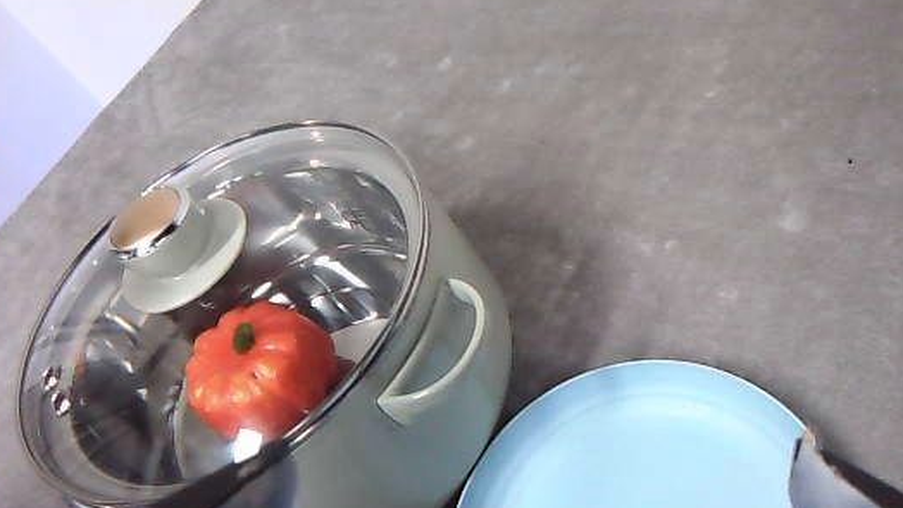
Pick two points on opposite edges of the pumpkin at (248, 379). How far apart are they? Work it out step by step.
True size ≈ 7.6 cm
Opposite edges: (202, 418), (314, 324)
Size in pixels = sqrt((314 - 202)^2 + (418 - 324)^2) = 146 px
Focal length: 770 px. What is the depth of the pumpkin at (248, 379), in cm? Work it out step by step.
Depth = focal length * true size / size in pixels = 770 * 7.6 / 146 = 40.1 cm
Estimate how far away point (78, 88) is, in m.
1.435
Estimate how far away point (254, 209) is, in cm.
48.2
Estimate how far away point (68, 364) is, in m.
0.422
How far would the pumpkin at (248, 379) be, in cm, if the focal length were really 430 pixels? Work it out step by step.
Depth = focal length * true size / size in pixels = 430 * 7.6 / 146 = 22.4 cm
